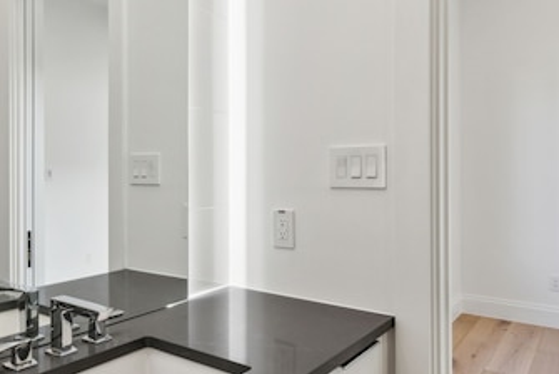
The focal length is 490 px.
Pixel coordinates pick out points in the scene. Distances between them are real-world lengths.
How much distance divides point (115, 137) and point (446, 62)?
2.88 feet

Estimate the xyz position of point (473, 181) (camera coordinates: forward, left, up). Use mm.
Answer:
(4183, -1485, 55)

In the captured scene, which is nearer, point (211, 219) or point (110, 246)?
point (110, 246)

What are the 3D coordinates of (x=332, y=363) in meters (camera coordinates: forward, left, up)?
(1.05, -0.10, -0.36)

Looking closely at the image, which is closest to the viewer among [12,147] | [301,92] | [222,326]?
[12,147]

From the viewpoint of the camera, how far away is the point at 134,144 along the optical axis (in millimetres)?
1362

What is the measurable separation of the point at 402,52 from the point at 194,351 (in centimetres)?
89

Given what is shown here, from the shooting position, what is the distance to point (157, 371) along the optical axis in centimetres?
111

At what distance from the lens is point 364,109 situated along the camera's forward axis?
1368 millimetres

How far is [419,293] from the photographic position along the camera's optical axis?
1310mm

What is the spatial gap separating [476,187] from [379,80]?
122 inches

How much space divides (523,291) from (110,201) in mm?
3610

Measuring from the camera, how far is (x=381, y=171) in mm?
1341

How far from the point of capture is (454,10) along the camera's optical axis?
409 centimetres

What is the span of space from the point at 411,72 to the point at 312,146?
12.9 inches

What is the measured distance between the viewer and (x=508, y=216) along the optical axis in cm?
407

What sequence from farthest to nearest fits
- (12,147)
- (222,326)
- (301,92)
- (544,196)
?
(544,196) → (301,92) → (222,326) → (12,147)

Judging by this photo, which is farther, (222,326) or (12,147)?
(222,326)

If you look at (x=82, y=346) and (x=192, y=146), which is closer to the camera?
(x=82, y=346)

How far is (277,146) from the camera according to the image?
4.97ft

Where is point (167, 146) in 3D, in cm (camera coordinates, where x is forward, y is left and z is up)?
(146, 35, 13)

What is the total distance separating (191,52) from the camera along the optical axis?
150 centimetres

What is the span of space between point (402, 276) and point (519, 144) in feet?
10.1
